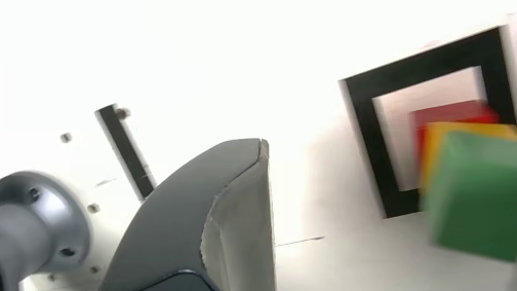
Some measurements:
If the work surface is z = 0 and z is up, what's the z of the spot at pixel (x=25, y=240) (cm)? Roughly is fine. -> About 5cm.
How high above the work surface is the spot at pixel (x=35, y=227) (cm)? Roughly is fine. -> About 3cm.
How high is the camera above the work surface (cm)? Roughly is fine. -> About 27cm.
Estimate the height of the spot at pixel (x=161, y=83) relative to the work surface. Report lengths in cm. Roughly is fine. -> About 0cm.
